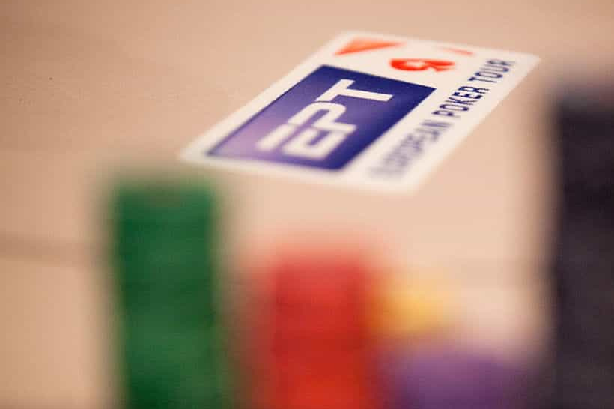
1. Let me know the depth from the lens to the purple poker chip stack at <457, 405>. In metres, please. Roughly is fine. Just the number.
0.49
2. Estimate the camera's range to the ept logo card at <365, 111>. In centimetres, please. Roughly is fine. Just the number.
68
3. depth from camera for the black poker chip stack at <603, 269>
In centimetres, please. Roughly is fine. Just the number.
46
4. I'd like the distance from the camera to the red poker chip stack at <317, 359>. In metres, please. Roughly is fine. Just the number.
0.45
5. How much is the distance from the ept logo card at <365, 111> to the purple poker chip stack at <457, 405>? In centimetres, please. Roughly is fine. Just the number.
23
